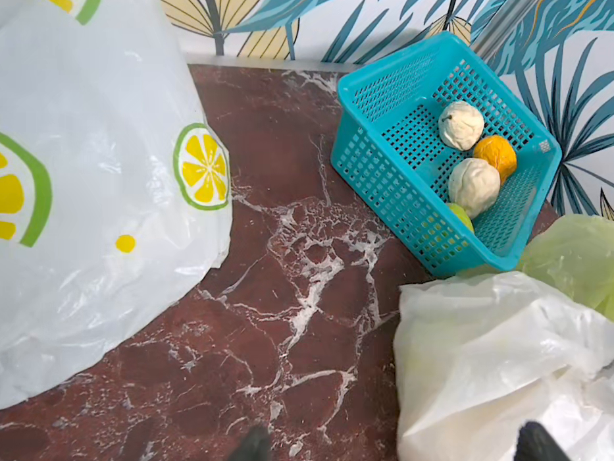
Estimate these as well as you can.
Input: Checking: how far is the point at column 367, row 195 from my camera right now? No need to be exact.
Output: 52 cm
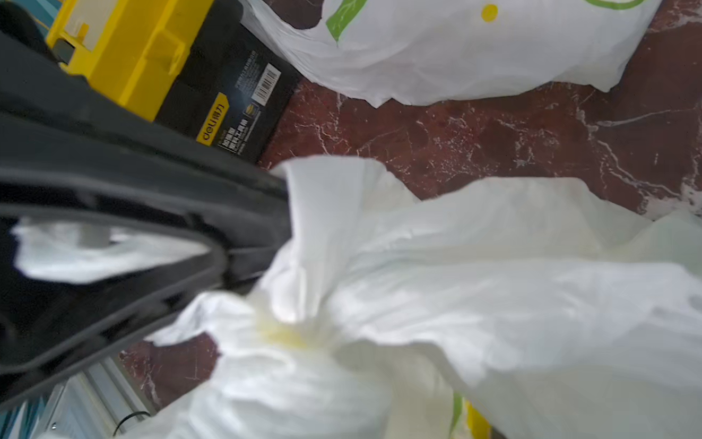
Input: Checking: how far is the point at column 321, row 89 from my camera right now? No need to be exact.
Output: 43 cm
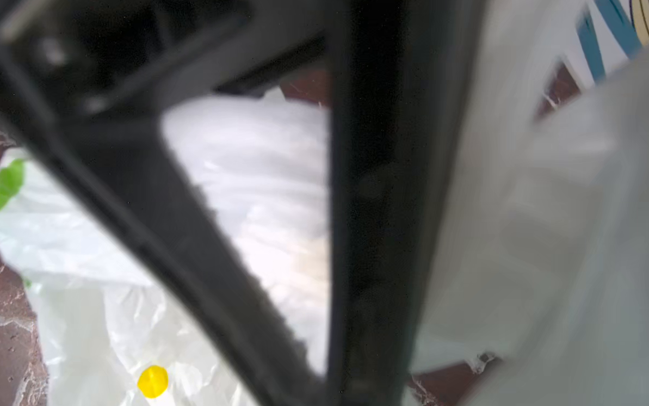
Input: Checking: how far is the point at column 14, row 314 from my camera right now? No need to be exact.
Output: 26 cm
